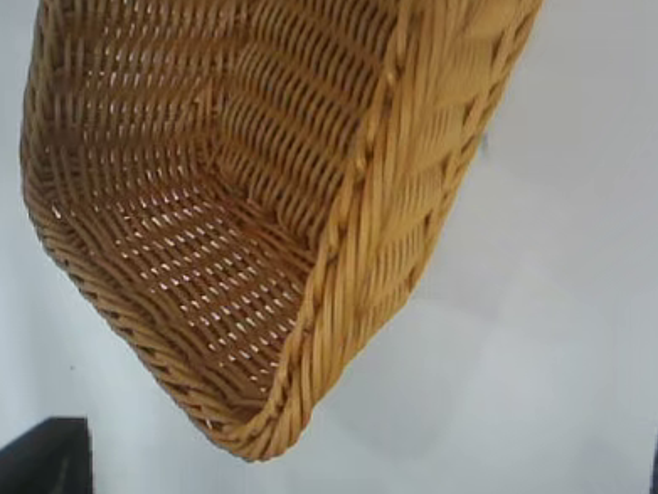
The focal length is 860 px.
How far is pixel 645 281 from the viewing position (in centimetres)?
26.0

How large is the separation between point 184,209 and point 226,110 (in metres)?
0.048

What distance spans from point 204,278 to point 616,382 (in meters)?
0.170

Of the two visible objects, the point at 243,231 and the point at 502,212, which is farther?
the point at 243,231

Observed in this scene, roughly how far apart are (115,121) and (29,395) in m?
0.336

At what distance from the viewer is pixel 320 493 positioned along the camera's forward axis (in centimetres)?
39.3

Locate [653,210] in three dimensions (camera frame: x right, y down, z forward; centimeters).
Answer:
(9.8, -1.1, 25.5)

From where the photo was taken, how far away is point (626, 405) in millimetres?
271

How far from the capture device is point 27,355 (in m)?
0.619

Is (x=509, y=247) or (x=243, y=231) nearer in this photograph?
(x=509, y=247)

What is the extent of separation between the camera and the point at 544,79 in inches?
10.83

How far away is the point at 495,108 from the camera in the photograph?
29.0cm

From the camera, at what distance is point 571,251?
0.909 ft

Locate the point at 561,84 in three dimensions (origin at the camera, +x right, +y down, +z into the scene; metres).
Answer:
(0.074, -0.052, 0.271)

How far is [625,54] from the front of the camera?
0.255m

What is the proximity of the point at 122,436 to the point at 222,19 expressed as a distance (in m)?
0.282

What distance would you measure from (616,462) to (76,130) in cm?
23.8

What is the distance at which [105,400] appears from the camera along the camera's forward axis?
54.2cm

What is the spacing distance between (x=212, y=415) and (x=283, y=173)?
0.121m

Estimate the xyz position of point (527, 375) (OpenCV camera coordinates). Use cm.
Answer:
(6.9, 4.5, 29.6)
